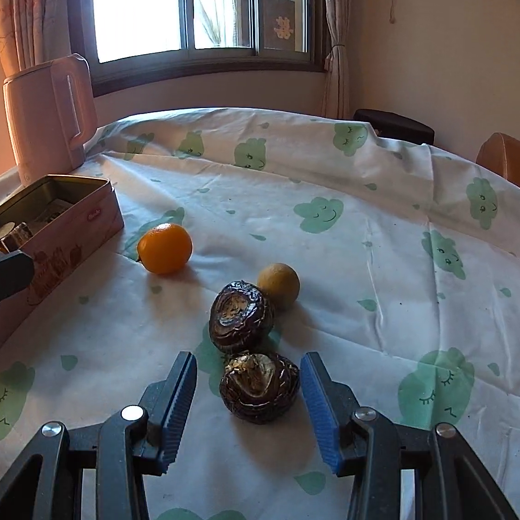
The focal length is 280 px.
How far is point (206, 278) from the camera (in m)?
0.19
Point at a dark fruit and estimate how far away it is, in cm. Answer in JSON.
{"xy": [260, 385], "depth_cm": 11.6}
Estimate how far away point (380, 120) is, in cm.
147.1
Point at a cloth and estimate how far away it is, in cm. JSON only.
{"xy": [418, 256], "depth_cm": 20.5}
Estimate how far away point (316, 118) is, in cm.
31.0
